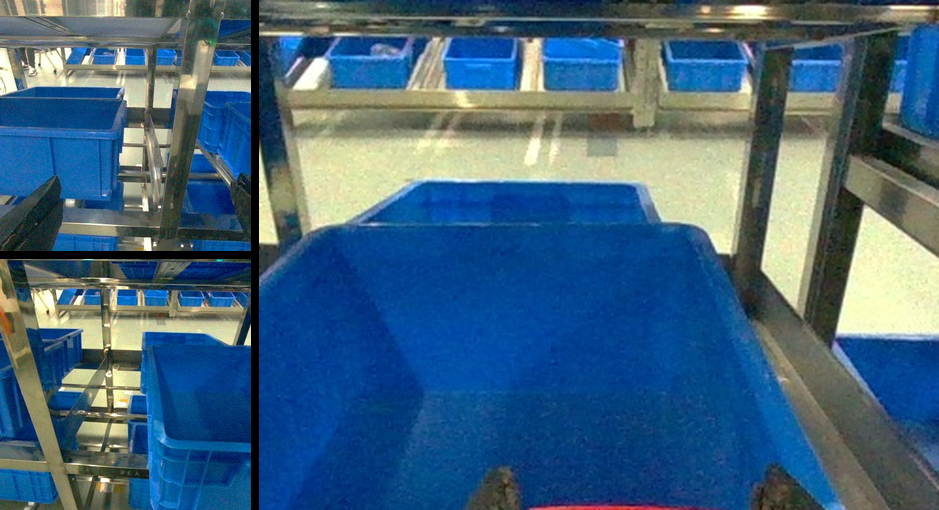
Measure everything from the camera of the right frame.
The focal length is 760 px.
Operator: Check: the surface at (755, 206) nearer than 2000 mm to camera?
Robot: yes
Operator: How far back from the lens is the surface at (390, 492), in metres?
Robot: 0.554 m
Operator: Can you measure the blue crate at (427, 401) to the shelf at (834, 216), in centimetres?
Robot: 60.4 cm
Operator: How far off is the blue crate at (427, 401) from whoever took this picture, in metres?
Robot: 0.675 m
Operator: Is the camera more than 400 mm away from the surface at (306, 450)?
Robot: yes
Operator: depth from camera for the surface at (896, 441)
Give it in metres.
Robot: 0.616 m
